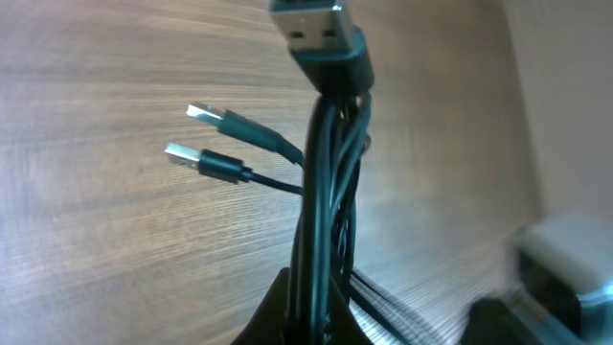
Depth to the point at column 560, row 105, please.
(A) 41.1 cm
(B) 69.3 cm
B
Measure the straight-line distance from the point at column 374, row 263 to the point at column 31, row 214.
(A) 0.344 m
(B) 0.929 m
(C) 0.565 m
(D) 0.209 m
A
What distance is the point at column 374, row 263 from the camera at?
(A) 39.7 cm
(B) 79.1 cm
A
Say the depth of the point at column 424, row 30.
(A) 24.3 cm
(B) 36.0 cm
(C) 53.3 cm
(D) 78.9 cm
C
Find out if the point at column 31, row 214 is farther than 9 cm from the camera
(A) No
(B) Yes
B
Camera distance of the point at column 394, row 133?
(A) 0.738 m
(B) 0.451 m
B
